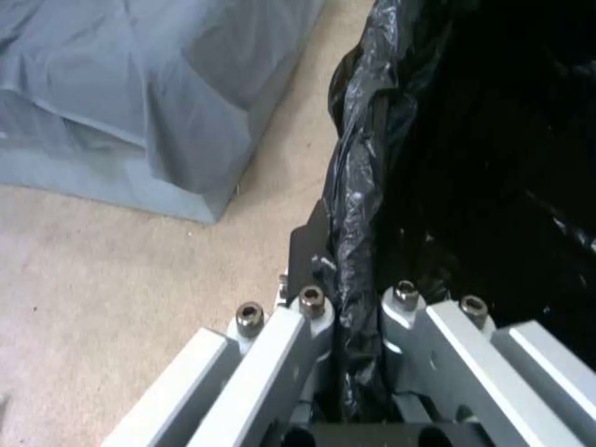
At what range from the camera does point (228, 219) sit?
0.646m

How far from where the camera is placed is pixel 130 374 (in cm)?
51.9

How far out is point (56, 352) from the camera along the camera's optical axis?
587 millimetres

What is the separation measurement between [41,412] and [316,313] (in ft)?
2.194

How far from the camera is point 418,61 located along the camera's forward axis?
0.124 meters

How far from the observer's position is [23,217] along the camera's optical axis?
2.810ft

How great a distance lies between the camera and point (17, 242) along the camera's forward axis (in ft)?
2.636

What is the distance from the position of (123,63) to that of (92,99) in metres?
0.090

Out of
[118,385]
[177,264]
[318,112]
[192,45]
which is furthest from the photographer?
[318,112]

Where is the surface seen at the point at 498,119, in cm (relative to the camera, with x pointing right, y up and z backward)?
(11.9, 4.8, -18.1)

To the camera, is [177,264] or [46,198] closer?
[177,264]

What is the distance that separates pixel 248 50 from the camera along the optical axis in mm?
576

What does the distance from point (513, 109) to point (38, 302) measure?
34.75 inches

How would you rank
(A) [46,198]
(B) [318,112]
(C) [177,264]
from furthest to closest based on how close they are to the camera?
1. (A) [46,198]
2. (B) [318,112]
3. (C) [177,264]

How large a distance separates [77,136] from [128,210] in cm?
23.5

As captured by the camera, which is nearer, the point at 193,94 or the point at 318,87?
the point at 193,94

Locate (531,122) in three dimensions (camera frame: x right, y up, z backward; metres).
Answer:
(0.138, 0.047, -0.182)

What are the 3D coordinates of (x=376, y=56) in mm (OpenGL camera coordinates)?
(29, 47, -113)

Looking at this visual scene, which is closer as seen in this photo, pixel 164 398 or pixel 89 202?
pixel 164 398

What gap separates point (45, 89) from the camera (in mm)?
501

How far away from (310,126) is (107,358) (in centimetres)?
55.0

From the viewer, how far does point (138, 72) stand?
43.3 cm

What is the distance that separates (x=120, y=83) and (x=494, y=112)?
48.2 cm
